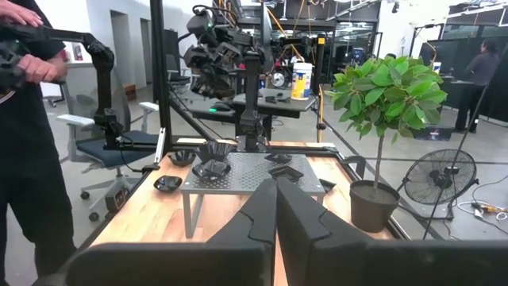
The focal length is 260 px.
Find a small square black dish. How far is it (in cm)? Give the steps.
Position in the image: (284, 171)
Endpoints: (270, 170), (302, 176)
Size in the image = √((302 - 270)² + (176 - 170)²) = 33 px
Real size ≈ 7.8 cm
Depth = focal length · real size / size in the image = 260 · 7.8 / 33 = 61.5 cm
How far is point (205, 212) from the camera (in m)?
0.71
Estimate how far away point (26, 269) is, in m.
1.50
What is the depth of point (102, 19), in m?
5.46
